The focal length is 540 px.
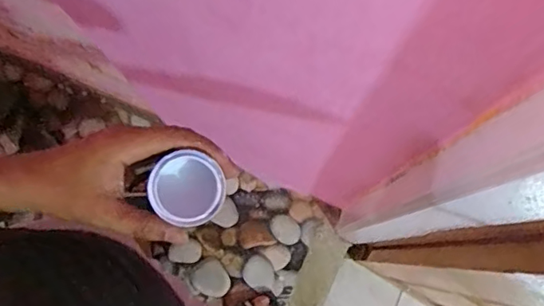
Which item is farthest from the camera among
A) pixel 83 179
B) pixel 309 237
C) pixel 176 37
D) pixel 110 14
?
pixel 309 237

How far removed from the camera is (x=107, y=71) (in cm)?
114.0

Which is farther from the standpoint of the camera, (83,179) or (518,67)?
(83,179)

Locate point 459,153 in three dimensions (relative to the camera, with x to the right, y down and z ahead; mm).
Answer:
(164, 0, 471)

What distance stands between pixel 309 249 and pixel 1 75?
3.270 feet

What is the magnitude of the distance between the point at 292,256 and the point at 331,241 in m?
0.11

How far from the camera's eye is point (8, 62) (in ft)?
4.97

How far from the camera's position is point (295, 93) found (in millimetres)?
610

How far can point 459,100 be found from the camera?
42.4cm

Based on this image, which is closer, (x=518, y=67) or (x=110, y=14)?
(x=518, y=67)

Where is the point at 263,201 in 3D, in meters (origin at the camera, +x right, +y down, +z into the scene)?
(-0.022, 0.129, 1.438)

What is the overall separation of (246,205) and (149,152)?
1.04 metres

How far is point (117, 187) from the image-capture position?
400 millimetres

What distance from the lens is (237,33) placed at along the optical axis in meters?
0.49

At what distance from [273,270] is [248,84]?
829mm

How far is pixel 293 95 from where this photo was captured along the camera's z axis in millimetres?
617

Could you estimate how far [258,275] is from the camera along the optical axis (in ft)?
4.52

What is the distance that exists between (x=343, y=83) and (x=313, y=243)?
942 mm

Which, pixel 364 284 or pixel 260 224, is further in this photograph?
pixel 364 284

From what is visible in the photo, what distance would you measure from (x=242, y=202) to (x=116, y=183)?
104.5 centimetres

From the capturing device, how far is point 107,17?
0.68 meters

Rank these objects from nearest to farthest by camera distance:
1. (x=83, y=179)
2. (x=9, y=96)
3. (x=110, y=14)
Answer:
(x=83, y=179) < (x=110, y=14) < (x=9, y=96)

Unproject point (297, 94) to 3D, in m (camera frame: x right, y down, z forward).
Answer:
(0.029, -0.067, 0.611)
